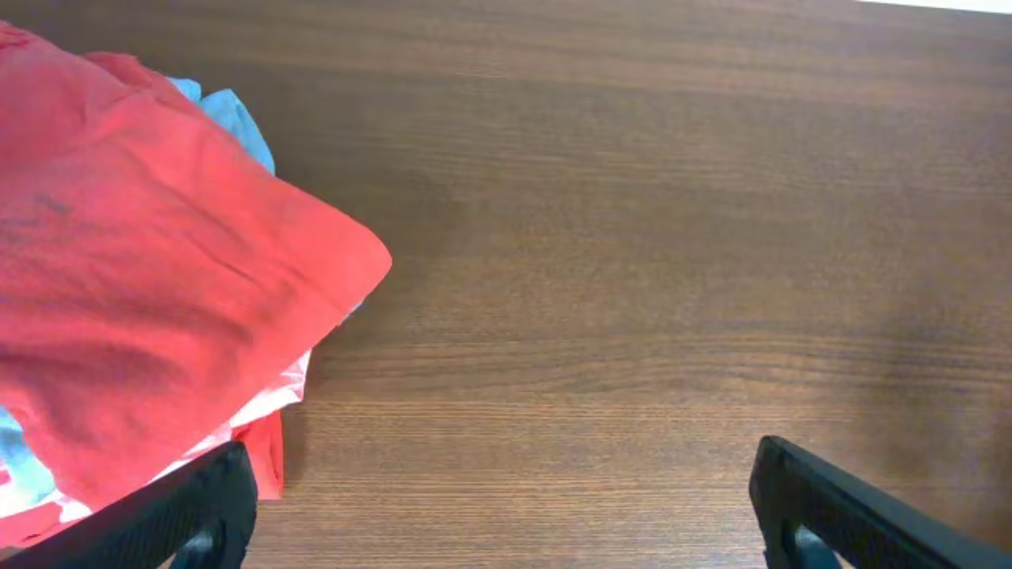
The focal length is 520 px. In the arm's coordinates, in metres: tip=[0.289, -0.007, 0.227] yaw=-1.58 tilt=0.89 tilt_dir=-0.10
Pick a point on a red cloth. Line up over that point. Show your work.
Red cloth: pixel (184, 269)
Where the gripper would land: (463, 502)
Error right in the image ≈ -0.134 m
Error up in the image ≈ 0.093 m
Image right, in the arm's axes = (cos(yaw), sin(yaw)) = (cos(-1.58), sin(-1.58)) = (-0.009, -1.000)
Image up, in the arm's axes = (-sin(yaw), cos(yaw)) = (1.000, -0.009)
Move = error right · image right + error up · image up = -0.134 · (-0.009, -1.000) + 0.093 · (1.000, -0.009) = (0.094, 0.133) m
Target = tip + move = (0.289, -0.007) + (0.094, 0.133) = (0.383, 0.126) m
Distance to move = √(0.094² + 0.133²) = 0.163 m
Already lined up (within 0.02 m)? 0.163 ≥ 0.02, so no
